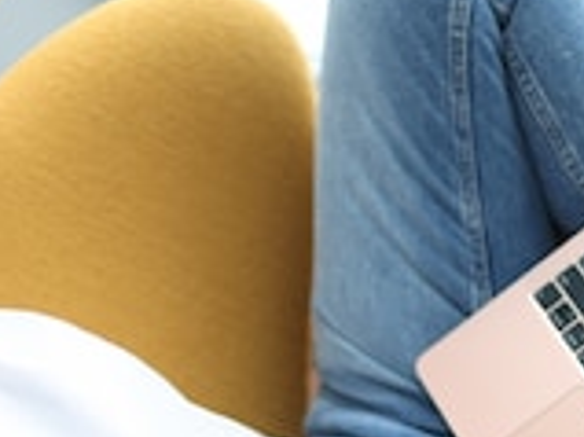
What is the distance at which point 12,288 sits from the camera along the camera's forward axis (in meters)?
1.18

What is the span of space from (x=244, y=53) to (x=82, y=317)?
177mm

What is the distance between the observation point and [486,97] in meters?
1.14

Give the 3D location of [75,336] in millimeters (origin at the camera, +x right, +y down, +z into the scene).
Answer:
(-110, 59, 1066)

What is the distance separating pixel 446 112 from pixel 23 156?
0.80 feet

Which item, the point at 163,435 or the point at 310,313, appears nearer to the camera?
the point at 163,435

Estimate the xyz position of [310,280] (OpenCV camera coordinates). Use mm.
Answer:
(11, 37, 1239)

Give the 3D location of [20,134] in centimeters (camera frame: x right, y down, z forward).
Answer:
(-15, -5, 120)

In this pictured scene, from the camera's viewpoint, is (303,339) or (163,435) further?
(303,339)

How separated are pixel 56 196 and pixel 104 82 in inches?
2.8

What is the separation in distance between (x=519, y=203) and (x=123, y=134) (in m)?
0.23

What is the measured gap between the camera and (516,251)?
3.82 feet

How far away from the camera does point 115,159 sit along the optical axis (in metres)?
1.20

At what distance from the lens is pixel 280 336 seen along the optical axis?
1.23 m

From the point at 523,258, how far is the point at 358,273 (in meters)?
0.10

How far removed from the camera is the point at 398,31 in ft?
3.73

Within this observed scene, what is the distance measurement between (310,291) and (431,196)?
0.42ft

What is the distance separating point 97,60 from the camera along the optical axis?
1216 millimetres

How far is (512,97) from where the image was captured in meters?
1.15

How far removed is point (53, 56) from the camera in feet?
4.02
